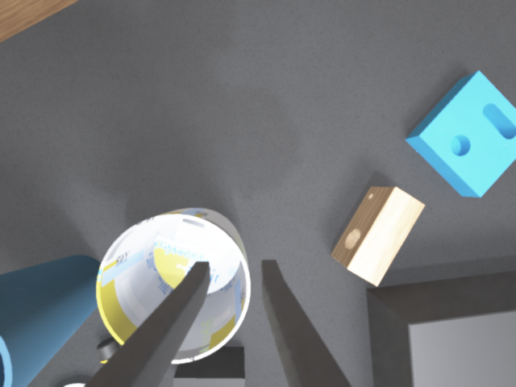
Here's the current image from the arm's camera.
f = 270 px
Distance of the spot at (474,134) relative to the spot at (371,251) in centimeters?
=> 13 cm
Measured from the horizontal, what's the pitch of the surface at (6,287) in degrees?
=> 84 deg
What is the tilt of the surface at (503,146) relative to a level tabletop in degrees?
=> 0 deg
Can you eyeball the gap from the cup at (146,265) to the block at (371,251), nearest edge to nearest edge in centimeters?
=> 7 cm
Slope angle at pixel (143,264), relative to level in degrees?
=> 86 deg
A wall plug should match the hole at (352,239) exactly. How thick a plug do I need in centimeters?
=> 2 cm
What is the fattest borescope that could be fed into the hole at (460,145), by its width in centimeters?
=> 2 cm
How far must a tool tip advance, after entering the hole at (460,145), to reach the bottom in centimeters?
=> 1 cm
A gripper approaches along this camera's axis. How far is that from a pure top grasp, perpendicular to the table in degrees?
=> 4 deg
